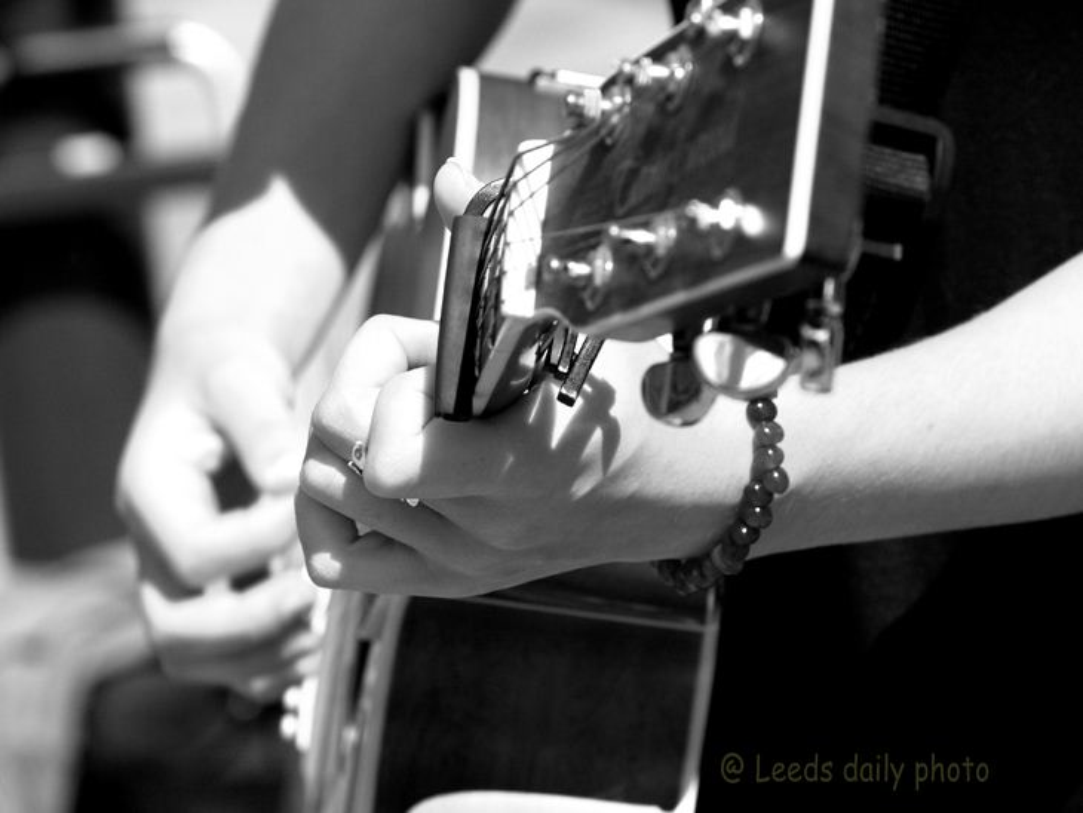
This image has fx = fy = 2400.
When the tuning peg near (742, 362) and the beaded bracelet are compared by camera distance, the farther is the beaded bracelet.
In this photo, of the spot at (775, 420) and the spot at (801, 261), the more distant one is the spot at (775, 420).
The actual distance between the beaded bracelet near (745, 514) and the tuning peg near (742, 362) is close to 93 millimetres.
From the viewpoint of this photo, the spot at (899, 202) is 729 millimetres away.
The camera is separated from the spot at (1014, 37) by 743 millimetres.
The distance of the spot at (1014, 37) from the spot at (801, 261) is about 248 millimetres.
